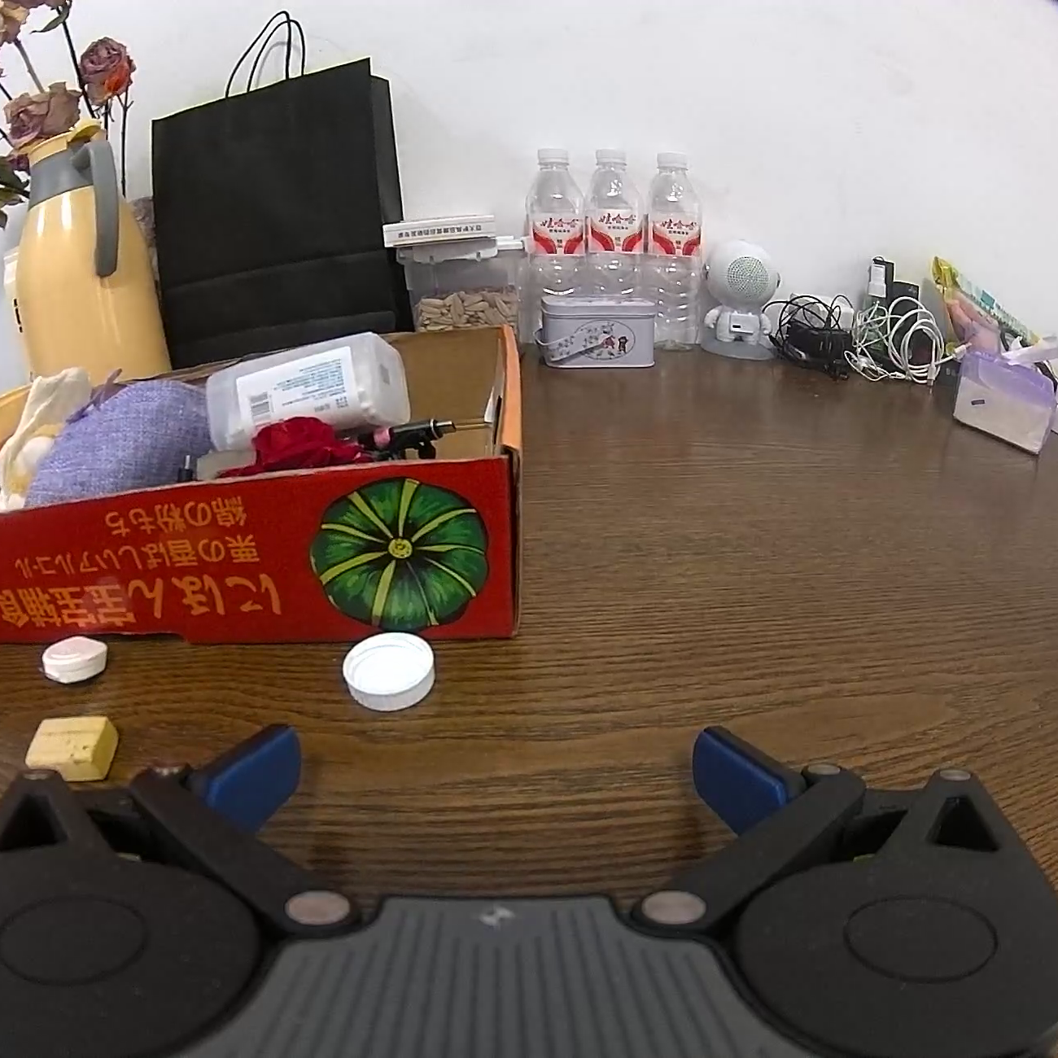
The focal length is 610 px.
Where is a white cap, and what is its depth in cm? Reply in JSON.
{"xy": [386, 670], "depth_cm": 19.1}
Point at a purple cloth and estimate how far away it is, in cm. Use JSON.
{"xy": [133, 439], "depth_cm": 22.9}
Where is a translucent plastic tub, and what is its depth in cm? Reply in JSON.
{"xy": [350, 383], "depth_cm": 23.7}
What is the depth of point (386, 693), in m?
0.184
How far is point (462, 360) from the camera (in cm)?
37.0
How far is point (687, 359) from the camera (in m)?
0.566
